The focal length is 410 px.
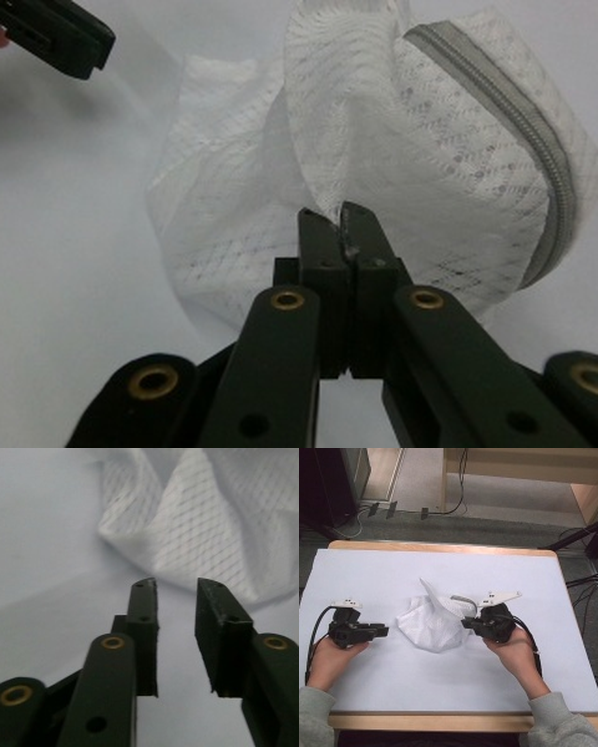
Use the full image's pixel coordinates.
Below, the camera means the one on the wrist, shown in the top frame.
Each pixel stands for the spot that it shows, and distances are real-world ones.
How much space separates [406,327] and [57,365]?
18.1cm

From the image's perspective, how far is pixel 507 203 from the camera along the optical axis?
106 mm

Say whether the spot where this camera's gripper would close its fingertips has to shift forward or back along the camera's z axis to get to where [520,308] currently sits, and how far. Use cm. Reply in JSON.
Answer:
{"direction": "forward", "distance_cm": 5.8}

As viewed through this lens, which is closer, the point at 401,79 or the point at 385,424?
the point at 401,79

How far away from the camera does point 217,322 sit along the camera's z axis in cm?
18.5

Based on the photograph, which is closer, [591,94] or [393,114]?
[393,114]

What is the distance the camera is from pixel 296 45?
124 mm

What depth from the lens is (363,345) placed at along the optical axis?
3.17 inches

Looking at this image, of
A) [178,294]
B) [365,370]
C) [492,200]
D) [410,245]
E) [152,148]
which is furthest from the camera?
[152,148]

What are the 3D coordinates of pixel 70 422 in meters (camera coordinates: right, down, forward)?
(-0.096, 0.083, 0.171)

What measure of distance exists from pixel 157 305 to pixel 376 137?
13.5cm

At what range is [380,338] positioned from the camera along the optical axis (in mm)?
80

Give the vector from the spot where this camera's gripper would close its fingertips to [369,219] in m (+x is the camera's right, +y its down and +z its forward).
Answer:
(0.006, -0.008, -0.011)

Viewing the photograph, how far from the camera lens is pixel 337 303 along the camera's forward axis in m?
0.081

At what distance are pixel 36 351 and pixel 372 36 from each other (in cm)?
19.7

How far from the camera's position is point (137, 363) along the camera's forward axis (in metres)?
0.061

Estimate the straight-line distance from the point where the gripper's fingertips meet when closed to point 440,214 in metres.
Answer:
0.032

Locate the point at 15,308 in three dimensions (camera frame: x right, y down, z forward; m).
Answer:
(-0.141, 0.042, 0.205)

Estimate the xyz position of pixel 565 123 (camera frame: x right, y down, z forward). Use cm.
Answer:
(6.9, -2.6, 10.3)

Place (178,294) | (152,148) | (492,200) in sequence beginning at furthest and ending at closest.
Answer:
1. (152,148)
2. (178,294)
3. (492,200)

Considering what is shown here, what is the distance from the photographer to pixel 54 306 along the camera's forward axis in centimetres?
20.2

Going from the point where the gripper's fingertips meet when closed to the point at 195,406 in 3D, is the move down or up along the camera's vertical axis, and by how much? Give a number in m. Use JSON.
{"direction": "down", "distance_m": 0.019}

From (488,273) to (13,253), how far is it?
0.235 meters

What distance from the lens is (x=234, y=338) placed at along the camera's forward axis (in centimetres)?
18.0

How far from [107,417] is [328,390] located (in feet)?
0.407

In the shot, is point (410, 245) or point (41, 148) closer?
point (410, 245)
